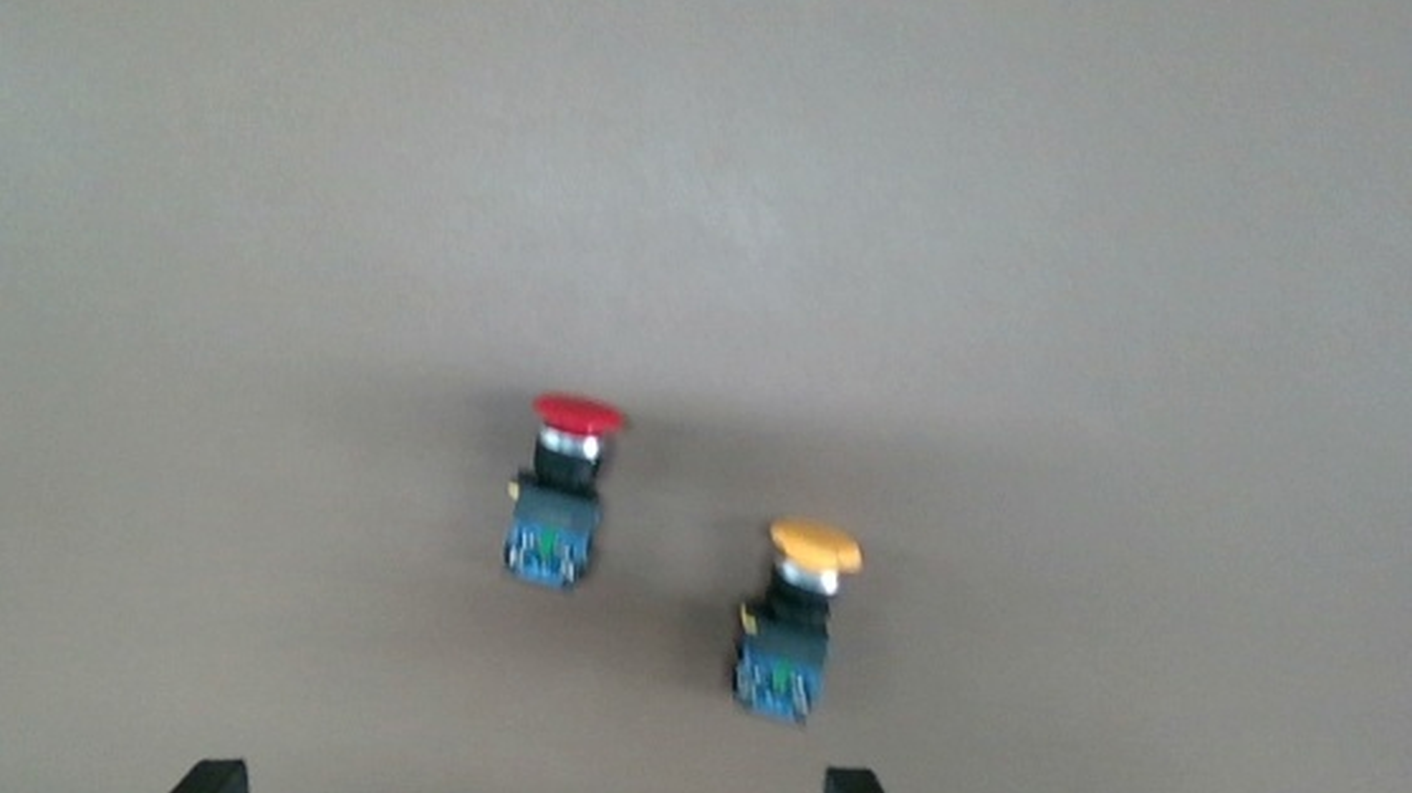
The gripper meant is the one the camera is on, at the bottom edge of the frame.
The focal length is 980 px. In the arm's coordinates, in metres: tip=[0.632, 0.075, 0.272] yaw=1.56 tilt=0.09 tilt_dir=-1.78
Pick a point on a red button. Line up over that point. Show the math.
Red button: at (562, 486)
Spot straight below the gripper: (632, 507)
Error right in the image ≈ -0.028 m
Error up in the image ≈ 0.013 m
Image right, in the arm's axes = (cos(yaw), sin(yaw)) = (cos(1.56), sin(1.56)) = (0.011, 1.000)
Image up, in the arm's axes = (-sin(yaw), cos(yaw)) = (-1.000, 0.011)
Move = error right × image right + error up × image up = -0.028 × (0.011, 1.000) + 0.013 × (-1.000, 0.011) = (-0.013, -0.028) m
Target = tip + move = (0.632, 0.075) + (-0.013, -0.028) = (0.619, 0.047) m
Distance to move = √((-0.013)² + (-0.028)²) = 0.031 m
Lined up already (within 0.02 m)? 0.031 ≥ 0.02, so no
